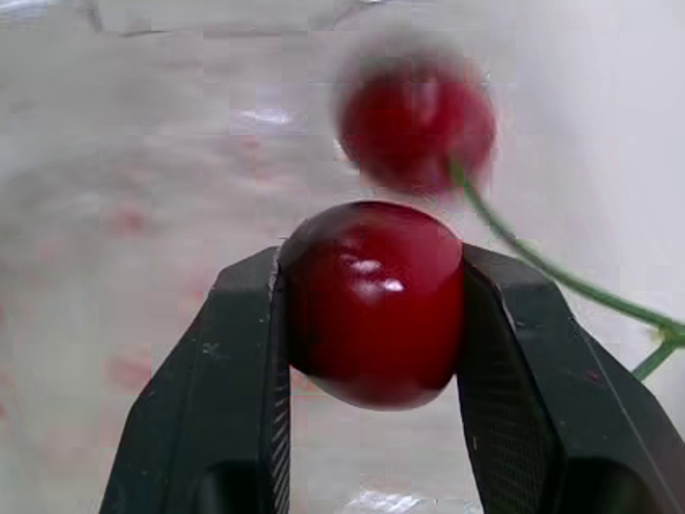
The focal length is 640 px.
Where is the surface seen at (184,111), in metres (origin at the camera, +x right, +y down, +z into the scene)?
(-0.046, -0.043, 0.183)

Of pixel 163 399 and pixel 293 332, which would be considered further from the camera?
pixel 293 332

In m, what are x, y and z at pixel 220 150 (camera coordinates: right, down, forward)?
(-0.036, -0.032, 0.186)

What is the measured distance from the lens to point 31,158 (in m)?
0.164

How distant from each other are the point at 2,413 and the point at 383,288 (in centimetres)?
12.4

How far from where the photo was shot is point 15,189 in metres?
0.162

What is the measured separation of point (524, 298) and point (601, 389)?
1.4cm

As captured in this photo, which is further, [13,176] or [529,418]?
[13,176]

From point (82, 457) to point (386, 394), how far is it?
0.376 feet

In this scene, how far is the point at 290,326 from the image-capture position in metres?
0.086

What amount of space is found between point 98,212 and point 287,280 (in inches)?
4.12

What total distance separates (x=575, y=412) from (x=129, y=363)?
0.453 feet

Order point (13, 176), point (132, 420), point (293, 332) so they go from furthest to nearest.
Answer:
point (13, 176)
point (293, 332)
point (132, 420)

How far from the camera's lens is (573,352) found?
0.069 m

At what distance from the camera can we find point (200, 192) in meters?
0.183

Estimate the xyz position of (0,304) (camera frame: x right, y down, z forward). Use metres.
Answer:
(-0.087, 0.012, 0.159)

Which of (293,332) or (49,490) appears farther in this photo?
(49,490)

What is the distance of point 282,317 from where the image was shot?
0.266 ft

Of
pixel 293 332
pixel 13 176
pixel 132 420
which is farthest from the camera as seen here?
pixel 13 176

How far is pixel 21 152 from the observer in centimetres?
16.3

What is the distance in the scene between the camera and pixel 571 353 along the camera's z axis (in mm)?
69

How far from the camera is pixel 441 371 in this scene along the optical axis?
3.44 inches
